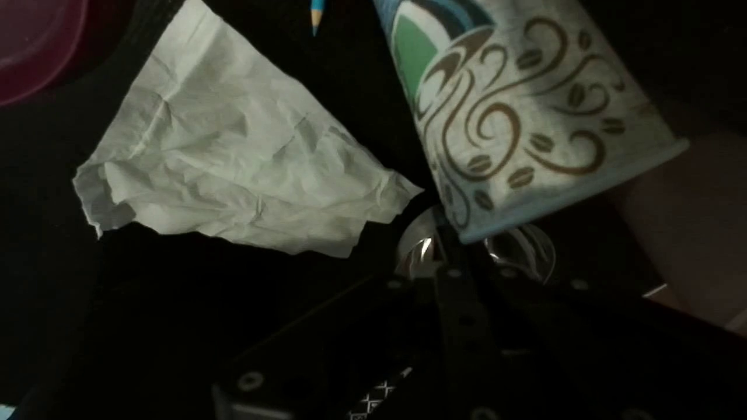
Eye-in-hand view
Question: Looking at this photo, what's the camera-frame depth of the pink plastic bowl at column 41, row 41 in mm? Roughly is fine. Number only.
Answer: 228

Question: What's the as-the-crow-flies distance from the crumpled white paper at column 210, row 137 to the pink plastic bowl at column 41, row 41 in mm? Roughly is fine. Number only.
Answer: 95

